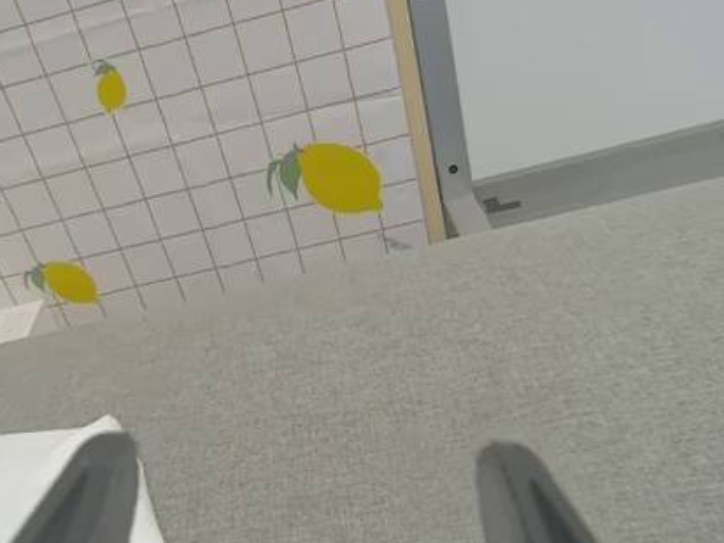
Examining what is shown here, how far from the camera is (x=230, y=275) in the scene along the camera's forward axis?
0.994m

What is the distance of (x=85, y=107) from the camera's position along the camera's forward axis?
2.958 feet

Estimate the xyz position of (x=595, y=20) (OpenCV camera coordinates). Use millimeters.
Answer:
(274, -293, 1098)

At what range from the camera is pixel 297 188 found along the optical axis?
0.965 meters

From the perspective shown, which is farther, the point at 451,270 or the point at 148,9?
the point at 148,9

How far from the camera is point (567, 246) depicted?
1.442 ft

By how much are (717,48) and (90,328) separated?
0.929 m

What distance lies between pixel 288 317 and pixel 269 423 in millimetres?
88

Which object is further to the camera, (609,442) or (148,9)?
(148,9)

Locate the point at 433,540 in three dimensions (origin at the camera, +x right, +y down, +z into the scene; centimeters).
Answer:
(2.4, 8.6, 27.4)

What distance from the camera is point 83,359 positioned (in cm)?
43.3

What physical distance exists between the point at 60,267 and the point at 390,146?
0.400 m

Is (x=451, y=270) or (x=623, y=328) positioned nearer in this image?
(x=623, y=328)

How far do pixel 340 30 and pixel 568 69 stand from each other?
1.183 feet

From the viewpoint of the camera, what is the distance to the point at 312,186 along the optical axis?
3.163ft

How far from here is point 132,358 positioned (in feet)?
1.382

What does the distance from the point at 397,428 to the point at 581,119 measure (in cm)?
90.7

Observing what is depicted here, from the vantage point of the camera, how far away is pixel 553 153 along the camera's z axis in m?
1.177

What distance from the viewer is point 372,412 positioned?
34.0 cm

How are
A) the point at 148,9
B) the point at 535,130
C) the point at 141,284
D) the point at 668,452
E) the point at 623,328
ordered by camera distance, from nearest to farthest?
the point at 668,452
the point at 623,328
the point at 148,9
the point at 141,284
the point at 535,130

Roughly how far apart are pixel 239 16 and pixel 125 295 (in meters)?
0.341

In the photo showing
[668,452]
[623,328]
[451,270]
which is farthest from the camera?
[451,270]

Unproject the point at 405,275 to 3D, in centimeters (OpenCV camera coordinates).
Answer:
(2.2, 0.3, 44.8)
